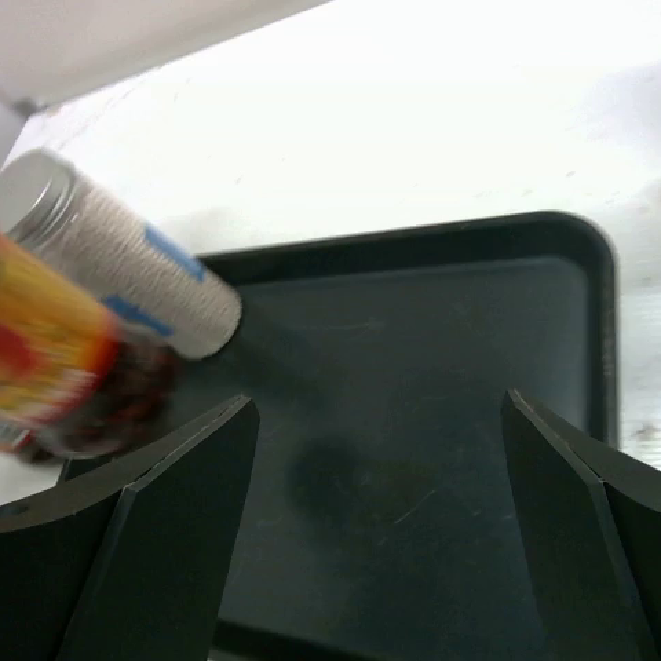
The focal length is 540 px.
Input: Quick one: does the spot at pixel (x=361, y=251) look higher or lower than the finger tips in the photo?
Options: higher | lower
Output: higher
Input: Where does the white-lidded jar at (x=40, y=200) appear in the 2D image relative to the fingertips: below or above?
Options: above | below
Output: above
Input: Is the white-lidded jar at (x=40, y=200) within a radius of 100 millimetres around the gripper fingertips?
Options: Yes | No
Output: No
